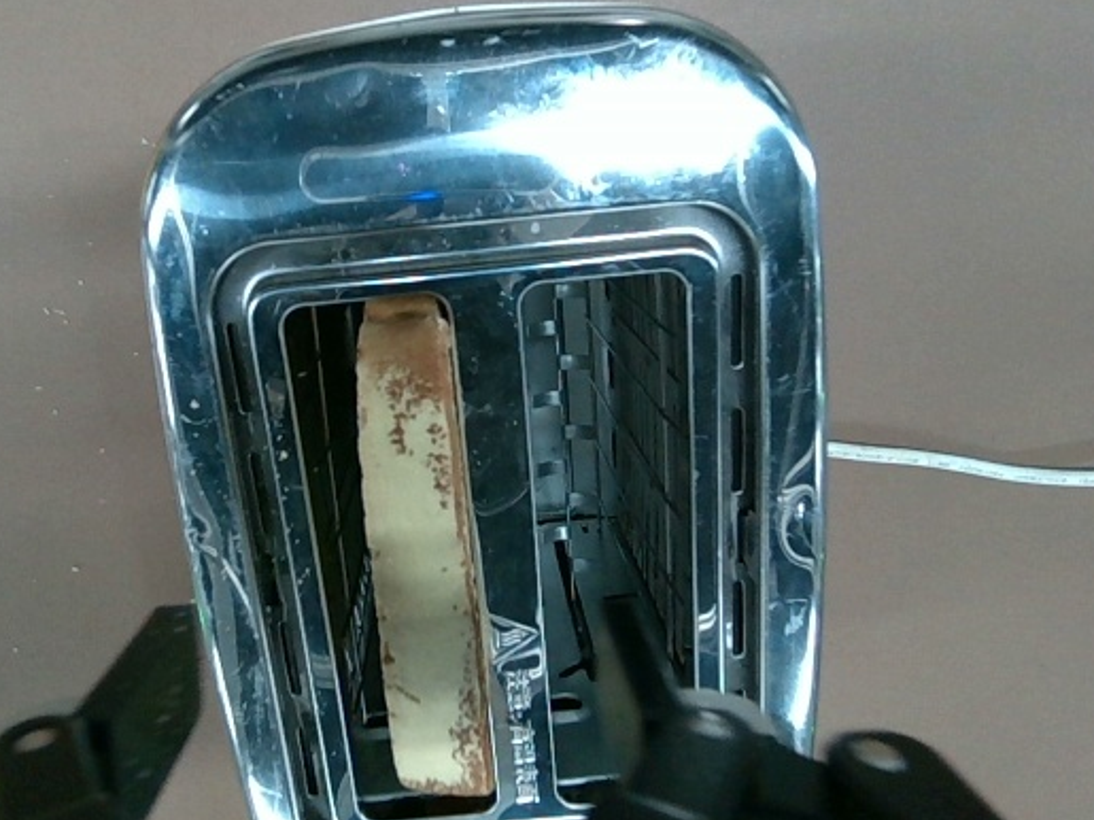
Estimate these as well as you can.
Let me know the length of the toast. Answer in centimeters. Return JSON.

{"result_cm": 11.3}

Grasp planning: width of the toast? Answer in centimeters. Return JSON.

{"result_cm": 2.2}

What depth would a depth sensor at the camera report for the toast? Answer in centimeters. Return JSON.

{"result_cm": 17.0}

